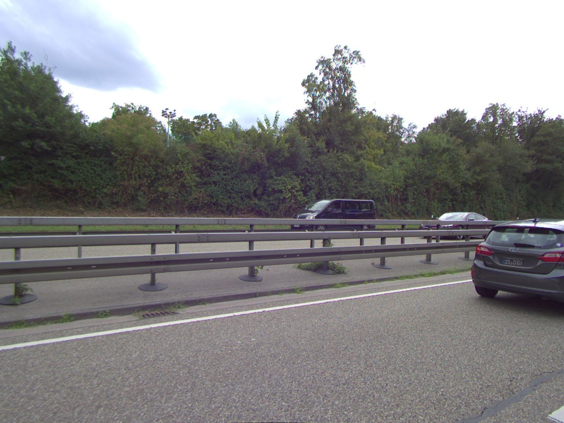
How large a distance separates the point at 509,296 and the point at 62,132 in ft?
73.4

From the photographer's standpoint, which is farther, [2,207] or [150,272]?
[2,207]

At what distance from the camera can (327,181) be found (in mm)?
30108

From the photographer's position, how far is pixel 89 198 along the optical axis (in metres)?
20.9

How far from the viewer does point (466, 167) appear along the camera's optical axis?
144 feet

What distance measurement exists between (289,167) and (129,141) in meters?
12.7

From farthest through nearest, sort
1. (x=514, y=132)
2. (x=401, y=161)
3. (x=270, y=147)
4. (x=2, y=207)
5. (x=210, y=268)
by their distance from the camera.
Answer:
(x=514, y=132) → (x=401, y=161) → (x=270, y=147) → (x=2, y=207) → (x=210, y=268)

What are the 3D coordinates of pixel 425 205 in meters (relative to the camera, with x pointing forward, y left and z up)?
(40.47, -16.50, 0.69)

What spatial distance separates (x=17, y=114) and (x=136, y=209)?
7.83 m

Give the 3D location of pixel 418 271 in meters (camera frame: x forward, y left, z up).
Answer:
(8.95, -3.50, -1.48)

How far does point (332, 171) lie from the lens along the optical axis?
3285 centimetres

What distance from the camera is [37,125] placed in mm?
18207

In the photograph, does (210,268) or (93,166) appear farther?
(93,166)

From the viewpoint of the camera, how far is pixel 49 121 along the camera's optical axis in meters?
18.5

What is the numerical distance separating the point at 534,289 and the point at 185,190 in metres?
21.8

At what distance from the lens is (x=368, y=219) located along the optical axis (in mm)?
11442

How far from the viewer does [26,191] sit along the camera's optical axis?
19721 mm

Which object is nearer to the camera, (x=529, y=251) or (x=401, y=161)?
(x=529, y=251)

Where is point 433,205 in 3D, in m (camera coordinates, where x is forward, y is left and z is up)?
(37.47, -16.09, 0.64)

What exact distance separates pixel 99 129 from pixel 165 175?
518 cm

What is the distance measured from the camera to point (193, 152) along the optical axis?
24317mm

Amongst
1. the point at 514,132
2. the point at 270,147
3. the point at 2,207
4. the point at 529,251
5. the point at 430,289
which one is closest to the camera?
the point at 529,251

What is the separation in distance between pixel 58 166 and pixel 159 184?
19.0 ft
